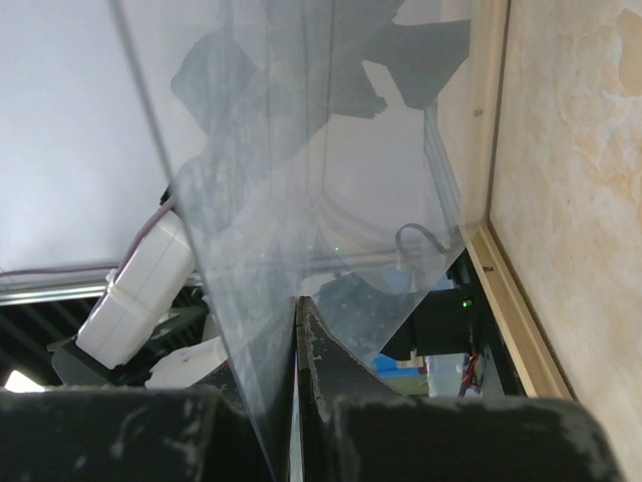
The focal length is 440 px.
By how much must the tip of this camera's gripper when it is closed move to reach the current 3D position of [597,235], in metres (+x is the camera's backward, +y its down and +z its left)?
(-0.049, -0.024, -0.133)

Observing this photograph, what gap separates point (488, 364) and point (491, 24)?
0.884 feet

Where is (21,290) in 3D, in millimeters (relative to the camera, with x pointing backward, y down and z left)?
(-876, 103, 625)

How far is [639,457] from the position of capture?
0.183 meters

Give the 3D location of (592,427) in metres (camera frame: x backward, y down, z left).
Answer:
(-0.033, 0.014, -0.020)

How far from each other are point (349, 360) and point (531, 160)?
8.82 inches

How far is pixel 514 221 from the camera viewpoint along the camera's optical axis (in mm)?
305

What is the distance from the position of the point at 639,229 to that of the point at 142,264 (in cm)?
38.5

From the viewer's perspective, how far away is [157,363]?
46.8cm

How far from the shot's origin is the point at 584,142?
0.653 ft

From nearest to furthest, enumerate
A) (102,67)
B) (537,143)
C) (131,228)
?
1. (537,143)
2. (102,67)
3. (131,228)

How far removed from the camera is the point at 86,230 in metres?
0.773

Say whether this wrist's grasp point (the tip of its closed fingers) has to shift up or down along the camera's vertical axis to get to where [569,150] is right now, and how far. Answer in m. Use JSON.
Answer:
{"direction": "up", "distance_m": 0.066}

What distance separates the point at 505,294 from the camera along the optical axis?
31.8 cm

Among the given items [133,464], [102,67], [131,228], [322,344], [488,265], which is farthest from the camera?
[131,228]

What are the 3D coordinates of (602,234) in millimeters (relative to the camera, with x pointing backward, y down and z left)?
(-193, -3, -123)

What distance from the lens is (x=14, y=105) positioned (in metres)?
0.580

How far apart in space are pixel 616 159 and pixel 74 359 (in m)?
0.470

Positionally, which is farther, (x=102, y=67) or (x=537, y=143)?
(x=102, y=67)

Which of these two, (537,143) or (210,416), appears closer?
(210,416)

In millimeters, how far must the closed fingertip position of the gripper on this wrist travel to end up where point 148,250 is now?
304

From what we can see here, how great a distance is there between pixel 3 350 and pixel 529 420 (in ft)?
9.369

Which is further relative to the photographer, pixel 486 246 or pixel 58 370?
pixel 58 370

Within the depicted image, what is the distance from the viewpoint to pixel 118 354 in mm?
437

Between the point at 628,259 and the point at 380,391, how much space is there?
152 millimetres

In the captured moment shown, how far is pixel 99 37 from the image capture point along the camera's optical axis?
514mm

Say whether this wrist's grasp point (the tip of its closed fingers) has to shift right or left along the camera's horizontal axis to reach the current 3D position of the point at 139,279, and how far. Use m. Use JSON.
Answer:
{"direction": "left", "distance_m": 0.169}
